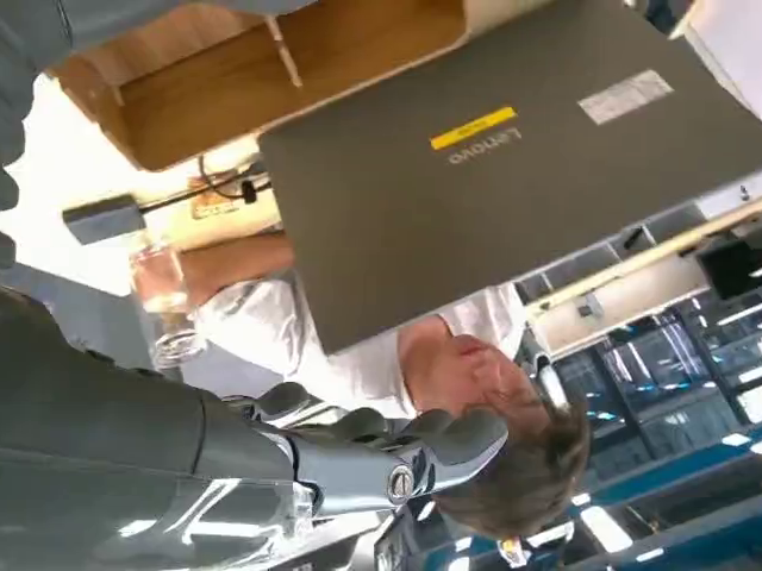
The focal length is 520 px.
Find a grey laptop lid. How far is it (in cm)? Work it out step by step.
Position in the image: (526, 167)
Edges: (295, 243), (704, 66)
Size in pixels = √((704 - 295)² + (243 - 66)²) = 446 px
Actual size ≈ 35.4 cm
Distance from the camera = focal length · actual size / size in pixels = 520 · 35.4 / 446 = 41.3 cm
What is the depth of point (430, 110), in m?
0.454
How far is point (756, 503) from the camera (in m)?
3.074
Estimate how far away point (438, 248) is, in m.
0.389
